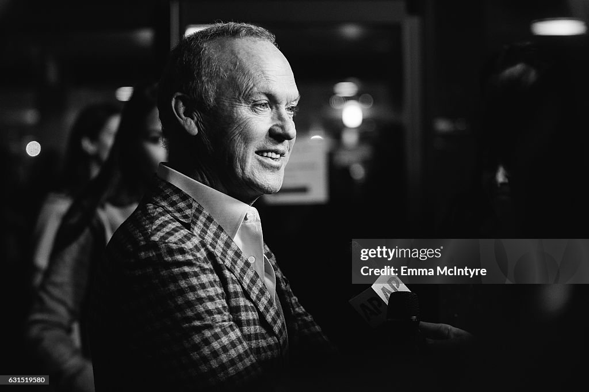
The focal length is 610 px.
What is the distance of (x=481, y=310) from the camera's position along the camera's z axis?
4.02 ft

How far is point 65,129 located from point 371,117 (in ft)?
4.29

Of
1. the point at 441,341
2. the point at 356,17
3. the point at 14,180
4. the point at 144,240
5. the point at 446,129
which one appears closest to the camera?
the point at 144,240

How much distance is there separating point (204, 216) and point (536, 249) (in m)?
0.69

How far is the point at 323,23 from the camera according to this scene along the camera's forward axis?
1.96 meters

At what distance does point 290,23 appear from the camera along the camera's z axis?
1792 mm

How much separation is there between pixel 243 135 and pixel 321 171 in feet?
1.81

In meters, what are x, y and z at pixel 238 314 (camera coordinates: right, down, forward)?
(-0.09, 0.19, 0.95)

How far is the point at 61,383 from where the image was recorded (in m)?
1.45

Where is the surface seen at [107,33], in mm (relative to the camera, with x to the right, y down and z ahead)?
(-729, -635, 2367)

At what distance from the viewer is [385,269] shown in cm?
121

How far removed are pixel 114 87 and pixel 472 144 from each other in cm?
170

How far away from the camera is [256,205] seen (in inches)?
47.8

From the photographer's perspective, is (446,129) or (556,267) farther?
(446,129)

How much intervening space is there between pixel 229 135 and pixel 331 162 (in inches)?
34.5

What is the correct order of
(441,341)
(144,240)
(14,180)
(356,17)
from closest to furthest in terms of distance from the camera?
1. (144,240)
2. (441,341)
3. (356,17)
4. (14,180)

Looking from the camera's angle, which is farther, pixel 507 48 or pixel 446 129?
pixel 446 129

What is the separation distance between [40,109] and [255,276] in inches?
74.6

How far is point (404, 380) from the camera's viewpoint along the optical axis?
3.92ft

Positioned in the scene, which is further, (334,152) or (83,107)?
(83,107)

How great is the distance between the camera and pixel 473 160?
4.29 feet

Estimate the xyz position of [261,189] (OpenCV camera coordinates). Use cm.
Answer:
(-6, -1, 101)

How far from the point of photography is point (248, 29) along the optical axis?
1.01m
